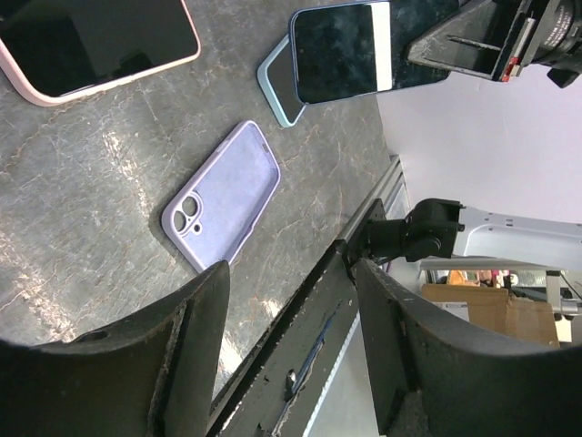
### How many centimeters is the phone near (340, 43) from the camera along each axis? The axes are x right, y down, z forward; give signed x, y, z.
(3.5, -13.8, 27.6)

